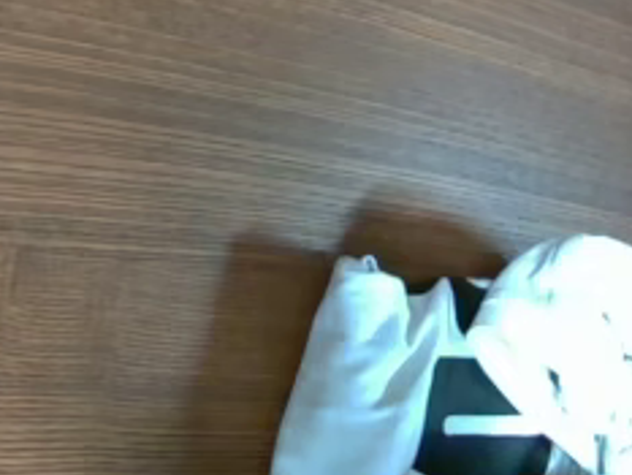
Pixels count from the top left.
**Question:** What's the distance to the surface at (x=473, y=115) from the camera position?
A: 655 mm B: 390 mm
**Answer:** B

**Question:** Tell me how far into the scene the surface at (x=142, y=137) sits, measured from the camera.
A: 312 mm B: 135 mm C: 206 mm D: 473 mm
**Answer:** A

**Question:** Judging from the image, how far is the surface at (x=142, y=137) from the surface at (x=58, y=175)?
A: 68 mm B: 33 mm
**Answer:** B

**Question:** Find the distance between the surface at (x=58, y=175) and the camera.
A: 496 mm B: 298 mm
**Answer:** B

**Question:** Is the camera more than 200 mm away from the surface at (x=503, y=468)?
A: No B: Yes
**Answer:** B

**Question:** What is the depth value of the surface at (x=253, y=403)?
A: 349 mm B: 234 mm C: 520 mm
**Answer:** A

